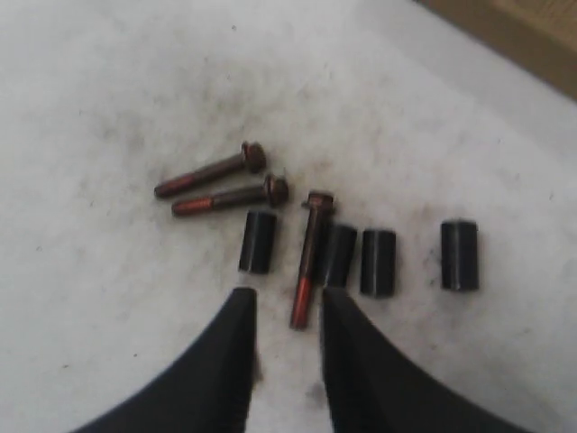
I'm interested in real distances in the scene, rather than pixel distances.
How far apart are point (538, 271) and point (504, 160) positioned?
0.06m

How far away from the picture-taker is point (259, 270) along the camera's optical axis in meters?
0.24

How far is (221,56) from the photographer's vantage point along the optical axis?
11.76 inches

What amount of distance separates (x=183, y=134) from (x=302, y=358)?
0.520ft

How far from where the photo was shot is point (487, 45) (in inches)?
10.04

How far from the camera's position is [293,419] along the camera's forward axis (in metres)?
0.24

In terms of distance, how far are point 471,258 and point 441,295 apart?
27 mm

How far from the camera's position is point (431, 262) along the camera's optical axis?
0.780 feet

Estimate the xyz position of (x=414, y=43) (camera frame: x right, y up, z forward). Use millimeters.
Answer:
(76, 92, 268)

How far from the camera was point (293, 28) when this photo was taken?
0.29m

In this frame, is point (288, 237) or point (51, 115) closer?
point (288, 237)

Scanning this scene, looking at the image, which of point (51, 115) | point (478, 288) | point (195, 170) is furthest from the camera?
point (51, 115)

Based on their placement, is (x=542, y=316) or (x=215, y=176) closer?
(x=542, y=316)

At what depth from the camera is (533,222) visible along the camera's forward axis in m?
0.23

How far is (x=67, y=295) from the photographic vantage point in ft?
0.94

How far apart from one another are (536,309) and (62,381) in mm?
272

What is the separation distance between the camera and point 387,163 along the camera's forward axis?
255 millimetres

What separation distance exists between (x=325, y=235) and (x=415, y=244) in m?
0.05

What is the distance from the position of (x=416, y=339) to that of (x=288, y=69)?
0.585ft

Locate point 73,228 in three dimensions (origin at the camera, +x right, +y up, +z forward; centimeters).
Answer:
(-14.3, -2.2, 29.6)

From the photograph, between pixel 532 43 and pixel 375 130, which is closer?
pixel 532 43

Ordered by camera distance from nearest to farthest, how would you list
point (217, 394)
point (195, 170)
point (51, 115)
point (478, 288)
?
point (217, 394)
point (478, 288)
point (195, 170)
point (51, 115)

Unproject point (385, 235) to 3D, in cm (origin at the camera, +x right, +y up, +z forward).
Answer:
(5.1, -2.1, 23.2)
